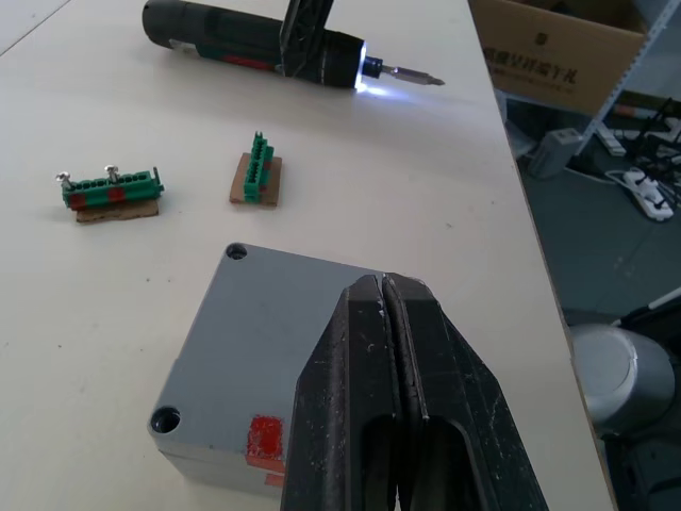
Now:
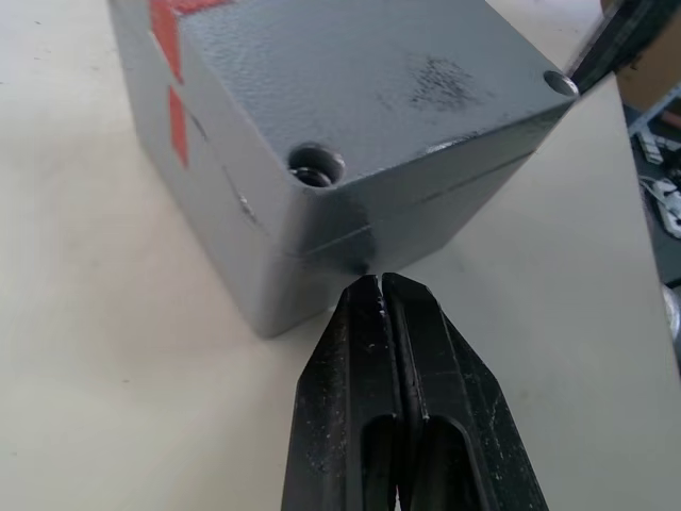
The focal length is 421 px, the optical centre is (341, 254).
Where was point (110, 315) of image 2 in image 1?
out of view
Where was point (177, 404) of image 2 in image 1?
out of view
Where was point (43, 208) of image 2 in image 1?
[133, 475]
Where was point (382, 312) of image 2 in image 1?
on the gripper
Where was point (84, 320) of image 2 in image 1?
out of view
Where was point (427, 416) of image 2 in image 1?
on the gripper
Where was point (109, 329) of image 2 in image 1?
out of view
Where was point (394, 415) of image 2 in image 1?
on the gripper
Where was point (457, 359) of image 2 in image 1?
on the gripper
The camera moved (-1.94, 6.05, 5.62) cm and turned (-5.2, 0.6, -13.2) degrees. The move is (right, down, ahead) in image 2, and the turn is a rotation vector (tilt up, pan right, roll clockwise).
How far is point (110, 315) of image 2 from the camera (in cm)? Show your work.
Match in image 1: out of view, so can't triangulate
Depth by eye ~ 9.7 cm
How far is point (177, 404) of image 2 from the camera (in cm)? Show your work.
Match in image 1: out of view, so can't triangulate
Depth by eye ~ 9.1 cm
